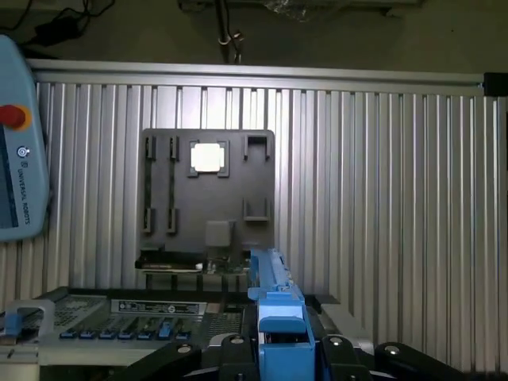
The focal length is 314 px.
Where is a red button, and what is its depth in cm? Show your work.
Position in the image: (12, 117)
Endpoints: (12, 105), (12, 128)
Apparent span = 128 - 105 = 23 px
True span ≈ 3.0 cm
Distance from the camera = focal length * true span / apparent span = 314 * 3.0 / 23 = 41.0 cm
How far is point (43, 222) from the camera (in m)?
0.454
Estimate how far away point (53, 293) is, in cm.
43.5
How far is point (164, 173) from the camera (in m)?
0.474
